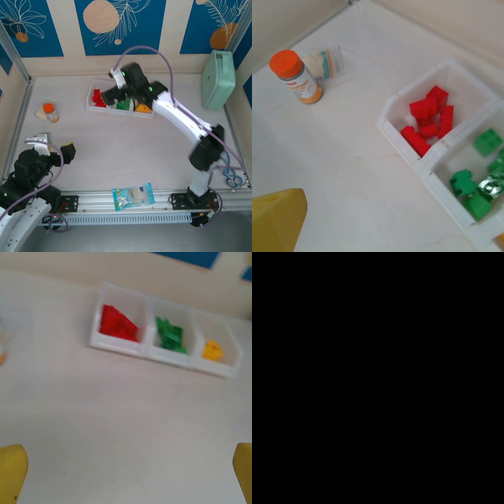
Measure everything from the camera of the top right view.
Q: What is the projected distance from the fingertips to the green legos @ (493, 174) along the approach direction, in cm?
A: 19.1 cm
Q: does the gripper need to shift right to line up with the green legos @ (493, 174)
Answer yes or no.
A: Yes
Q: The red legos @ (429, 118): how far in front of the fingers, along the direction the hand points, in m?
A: 0.280 m
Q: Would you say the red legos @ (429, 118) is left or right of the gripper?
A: Right
